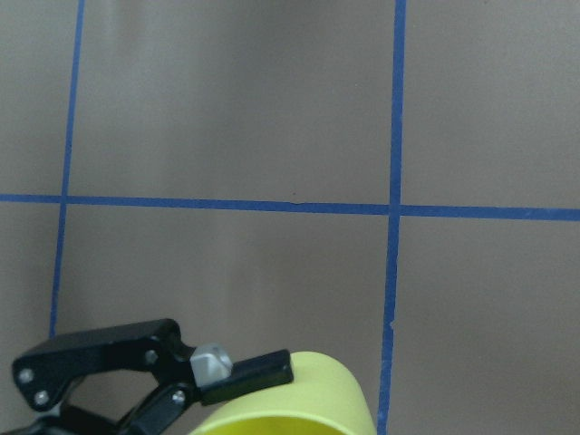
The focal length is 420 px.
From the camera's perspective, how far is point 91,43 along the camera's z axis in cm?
51.8

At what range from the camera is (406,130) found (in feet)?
1.268

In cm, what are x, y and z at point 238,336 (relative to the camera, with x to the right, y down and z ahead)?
(-5.3, 12.4, 42.8)

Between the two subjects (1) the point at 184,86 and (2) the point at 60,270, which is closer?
(1) the point at 184,86

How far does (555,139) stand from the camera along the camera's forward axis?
347 millimetres

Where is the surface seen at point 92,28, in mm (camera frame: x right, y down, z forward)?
(-245, -233, 518)

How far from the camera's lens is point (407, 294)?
0.377m

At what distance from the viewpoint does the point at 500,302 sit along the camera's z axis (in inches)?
13.87

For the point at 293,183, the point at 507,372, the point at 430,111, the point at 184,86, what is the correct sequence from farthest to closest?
1. the point at 184,86
2. the point at 293,183
3. the point at 430,111
4. the point at 507,372

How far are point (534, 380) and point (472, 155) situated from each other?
19.3cm

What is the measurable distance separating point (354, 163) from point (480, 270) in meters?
0.146

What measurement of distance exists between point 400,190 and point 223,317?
22.0 centimetres

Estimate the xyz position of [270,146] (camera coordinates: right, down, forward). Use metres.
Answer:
(-0.020, -0.072, 0.429)

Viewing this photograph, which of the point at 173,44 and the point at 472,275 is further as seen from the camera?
the point at 173,44

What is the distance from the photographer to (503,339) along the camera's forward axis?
35.0 cm

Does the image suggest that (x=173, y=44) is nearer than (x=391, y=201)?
No

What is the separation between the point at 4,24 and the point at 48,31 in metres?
0.088

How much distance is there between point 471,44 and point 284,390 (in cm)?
34.4

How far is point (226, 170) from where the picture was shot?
444 mm

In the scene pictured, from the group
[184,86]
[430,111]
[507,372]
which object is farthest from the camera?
[184,86]

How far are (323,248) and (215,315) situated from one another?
0.137 m

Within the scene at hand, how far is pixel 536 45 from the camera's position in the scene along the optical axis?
356mm

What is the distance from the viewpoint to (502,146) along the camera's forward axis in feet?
1.180
